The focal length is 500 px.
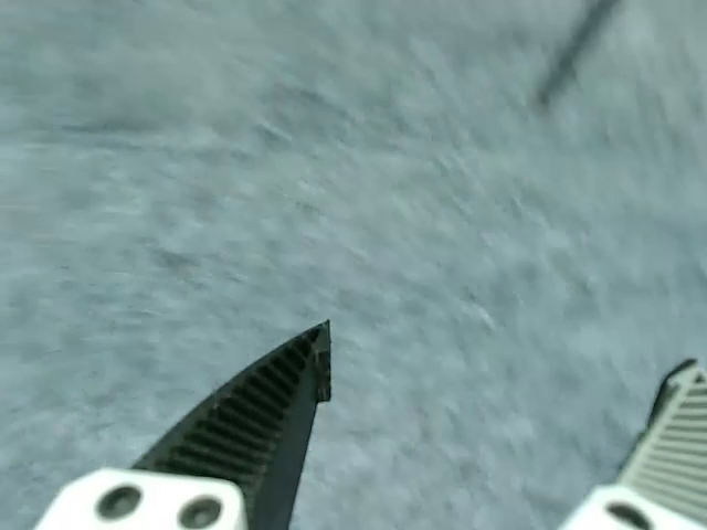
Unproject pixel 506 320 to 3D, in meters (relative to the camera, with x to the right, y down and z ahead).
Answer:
(0.046, 0.017, 0.149)

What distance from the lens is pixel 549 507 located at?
0.470 ft

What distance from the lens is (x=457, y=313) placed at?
15.1 cm

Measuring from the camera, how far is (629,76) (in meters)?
0.15

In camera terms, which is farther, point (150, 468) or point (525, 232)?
point (525, 232)

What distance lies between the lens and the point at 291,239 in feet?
0.52

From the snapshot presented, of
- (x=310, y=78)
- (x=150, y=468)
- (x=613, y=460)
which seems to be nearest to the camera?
(x=150, y=468)

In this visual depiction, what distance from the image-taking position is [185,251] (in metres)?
0.16

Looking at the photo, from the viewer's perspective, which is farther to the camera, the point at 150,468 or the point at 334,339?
the point at 334,339

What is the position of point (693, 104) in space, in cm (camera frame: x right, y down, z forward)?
(10.1, -4.8, 14.8)

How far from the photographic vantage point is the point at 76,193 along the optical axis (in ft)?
0.56

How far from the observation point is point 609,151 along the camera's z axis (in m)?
0.15

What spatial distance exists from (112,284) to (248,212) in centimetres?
5.1

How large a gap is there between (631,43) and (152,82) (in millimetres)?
153

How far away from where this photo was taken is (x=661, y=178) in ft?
0.48

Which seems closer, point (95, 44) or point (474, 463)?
point (474, 463)

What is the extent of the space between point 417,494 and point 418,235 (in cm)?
7.7

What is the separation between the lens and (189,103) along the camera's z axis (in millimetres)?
167

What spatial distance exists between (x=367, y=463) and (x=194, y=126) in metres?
0.12

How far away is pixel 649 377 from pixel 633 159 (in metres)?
0.06

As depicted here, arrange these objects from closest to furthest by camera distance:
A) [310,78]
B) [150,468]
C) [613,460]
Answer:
[150,468] → [613,460] → [310,78]

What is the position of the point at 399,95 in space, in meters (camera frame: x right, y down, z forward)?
(0.015, -0.054, 0.159)

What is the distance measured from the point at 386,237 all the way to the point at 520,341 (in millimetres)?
51
